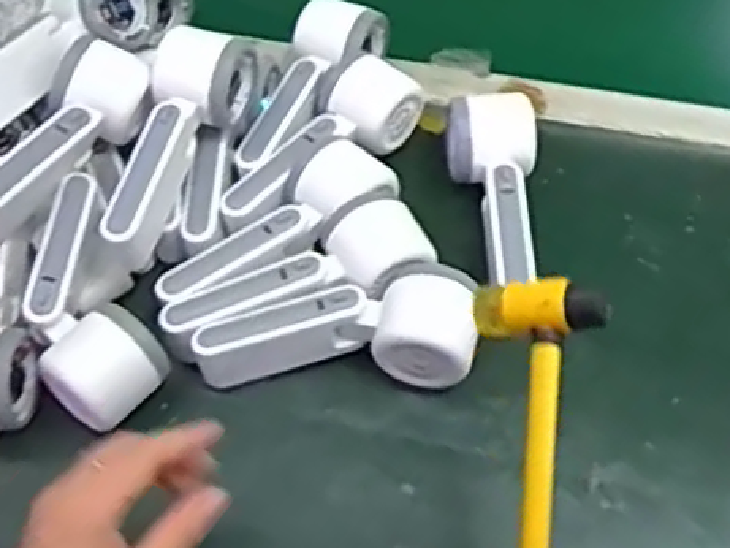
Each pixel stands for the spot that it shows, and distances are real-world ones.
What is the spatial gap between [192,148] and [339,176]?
9.7cm

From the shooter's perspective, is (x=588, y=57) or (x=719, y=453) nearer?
(x=719, y=453)

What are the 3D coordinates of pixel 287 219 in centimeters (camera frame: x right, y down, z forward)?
(-4.9, -3.4, 62.4)

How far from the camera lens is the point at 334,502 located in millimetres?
562

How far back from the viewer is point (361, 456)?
57.8 cm

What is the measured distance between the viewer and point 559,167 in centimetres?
68.1

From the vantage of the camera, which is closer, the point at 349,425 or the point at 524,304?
the point at 524,304

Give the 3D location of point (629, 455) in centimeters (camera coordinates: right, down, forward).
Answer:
(15.1, 10.4, 57.3)

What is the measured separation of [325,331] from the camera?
594 millimetres

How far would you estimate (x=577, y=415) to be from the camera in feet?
1.92

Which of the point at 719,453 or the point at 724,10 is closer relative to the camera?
the point at 719,453

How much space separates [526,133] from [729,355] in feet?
0.62

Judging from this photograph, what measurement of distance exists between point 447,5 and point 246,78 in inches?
35.35

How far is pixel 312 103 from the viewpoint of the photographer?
691 mm

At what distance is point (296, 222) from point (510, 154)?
0.15 meters

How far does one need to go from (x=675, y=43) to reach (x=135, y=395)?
133.7 cm

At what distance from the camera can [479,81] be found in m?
0.75

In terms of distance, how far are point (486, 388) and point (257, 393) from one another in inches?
5.42

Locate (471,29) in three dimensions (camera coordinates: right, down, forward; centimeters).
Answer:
(16.4, -37.9, 154.8)

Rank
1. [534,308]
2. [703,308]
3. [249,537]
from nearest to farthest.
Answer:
[534,308] < [249,537] < [703,308]

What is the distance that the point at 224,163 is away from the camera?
66.7cm

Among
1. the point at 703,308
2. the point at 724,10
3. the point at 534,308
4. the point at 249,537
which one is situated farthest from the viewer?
the point at 724,10

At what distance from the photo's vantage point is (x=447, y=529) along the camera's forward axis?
21.35 inches
